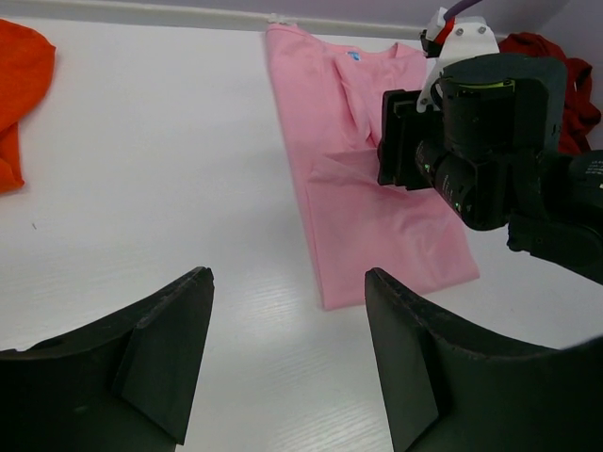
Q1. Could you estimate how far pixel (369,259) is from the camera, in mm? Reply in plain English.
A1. Pixel (369,259) is at a depth of 440 millimeters.

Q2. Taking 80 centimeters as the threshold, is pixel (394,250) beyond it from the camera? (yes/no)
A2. No

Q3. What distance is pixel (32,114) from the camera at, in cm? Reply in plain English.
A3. Pixel (32,114) has a depth from the camera of 36.9 centimeters.

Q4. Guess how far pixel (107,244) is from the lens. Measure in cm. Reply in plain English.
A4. The camera is separated from pixel (107,244) by 35.5 centimeters.

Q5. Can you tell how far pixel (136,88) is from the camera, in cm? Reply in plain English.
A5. Pixel (136,88) sits 41.6 centimeters from the camera.

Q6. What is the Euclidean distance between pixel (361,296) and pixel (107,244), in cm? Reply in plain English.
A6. The direct distance between pixel (361,296) and pixel (107,244) works out to 27.2 centimeters.

